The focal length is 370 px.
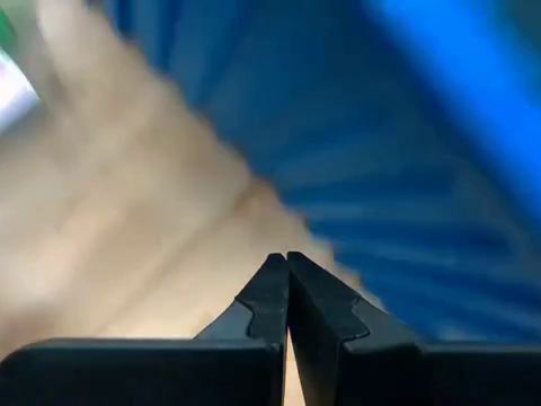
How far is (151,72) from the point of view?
0.242m

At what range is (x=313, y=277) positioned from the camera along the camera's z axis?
0.085 m

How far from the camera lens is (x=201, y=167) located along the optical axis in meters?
0.252

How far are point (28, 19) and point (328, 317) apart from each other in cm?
26.0

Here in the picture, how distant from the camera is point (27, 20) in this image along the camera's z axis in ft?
0.719

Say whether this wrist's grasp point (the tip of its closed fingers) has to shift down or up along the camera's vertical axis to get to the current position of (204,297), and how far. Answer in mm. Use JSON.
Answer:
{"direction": "down", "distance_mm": 45}

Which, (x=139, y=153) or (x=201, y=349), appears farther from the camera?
(x=139, y=153)

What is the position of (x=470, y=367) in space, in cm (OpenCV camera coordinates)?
(1.9, 1.6, 3.6)

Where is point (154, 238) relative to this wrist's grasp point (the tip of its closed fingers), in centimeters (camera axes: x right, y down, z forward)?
(-8.3, 0.4, 13.1)

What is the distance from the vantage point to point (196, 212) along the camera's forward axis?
250 mm

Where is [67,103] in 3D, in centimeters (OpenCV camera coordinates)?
(-12.9, -6.3, 22.5)

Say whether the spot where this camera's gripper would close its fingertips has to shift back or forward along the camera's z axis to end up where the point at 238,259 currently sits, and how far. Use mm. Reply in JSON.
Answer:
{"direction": "forward", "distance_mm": 149}

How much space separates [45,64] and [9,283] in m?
0.137

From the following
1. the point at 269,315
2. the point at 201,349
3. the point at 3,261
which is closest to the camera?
the point at 201,349

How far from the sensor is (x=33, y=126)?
0.219m

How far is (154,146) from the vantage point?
0.795 ft

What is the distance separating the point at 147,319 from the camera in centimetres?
23.7

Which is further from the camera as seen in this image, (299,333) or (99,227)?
(99,227)

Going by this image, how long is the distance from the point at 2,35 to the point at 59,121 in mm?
58

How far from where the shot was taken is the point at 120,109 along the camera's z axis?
0.773ft

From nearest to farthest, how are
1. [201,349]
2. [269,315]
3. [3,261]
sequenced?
[201,349]
[269,315]
[3,261]

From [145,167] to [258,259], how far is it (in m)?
0.101

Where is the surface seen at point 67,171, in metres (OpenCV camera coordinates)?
(-0.129, -0.020, 0.225)

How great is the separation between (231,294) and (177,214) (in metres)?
0.068

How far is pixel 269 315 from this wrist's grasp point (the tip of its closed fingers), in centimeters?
4.4

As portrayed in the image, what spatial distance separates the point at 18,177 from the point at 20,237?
37 mm

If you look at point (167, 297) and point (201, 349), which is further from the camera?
point (167, 297)
